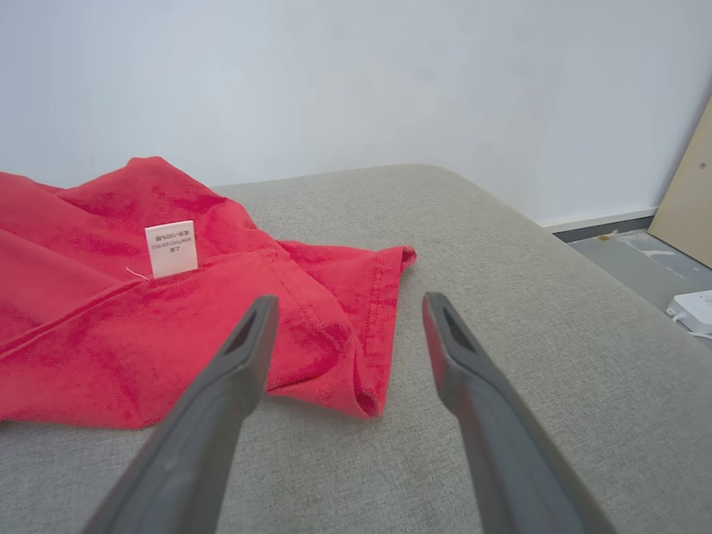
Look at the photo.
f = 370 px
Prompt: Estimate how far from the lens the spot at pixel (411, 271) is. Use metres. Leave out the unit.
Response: 0.28

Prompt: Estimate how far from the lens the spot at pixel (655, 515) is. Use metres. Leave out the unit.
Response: 0.15

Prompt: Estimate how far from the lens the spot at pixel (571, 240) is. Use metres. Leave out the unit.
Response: 0.97

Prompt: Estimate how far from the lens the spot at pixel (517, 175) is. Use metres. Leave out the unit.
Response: 0.78

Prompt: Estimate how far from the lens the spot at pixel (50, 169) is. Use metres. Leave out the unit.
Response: 0.54

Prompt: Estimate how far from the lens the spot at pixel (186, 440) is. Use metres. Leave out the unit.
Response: 0.06

